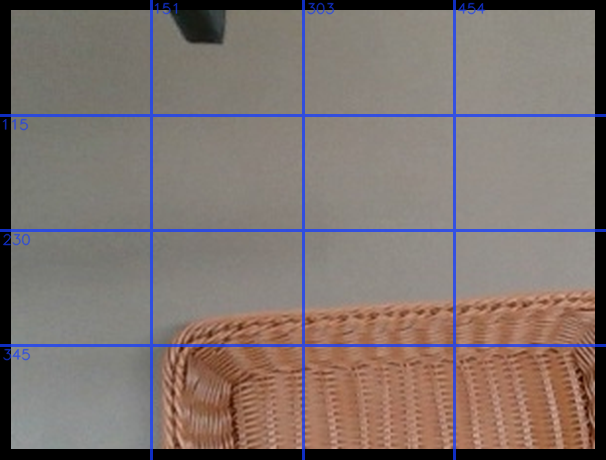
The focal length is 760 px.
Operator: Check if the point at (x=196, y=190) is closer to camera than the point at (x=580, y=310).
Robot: No
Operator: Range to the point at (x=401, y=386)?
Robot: I'd say 0.585 metres.
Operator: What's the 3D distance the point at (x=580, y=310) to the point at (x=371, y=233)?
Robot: ~0.178 metres
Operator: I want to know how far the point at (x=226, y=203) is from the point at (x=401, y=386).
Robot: 0.206 metres or so.
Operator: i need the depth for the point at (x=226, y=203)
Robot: It's roughly 0.641 metres from the lens.
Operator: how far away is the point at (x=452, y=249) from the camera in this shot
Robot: 0.611 metres, roughly.
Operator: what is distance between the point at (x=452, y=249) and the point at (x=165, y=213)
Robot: The distance is about 0.236 metres.
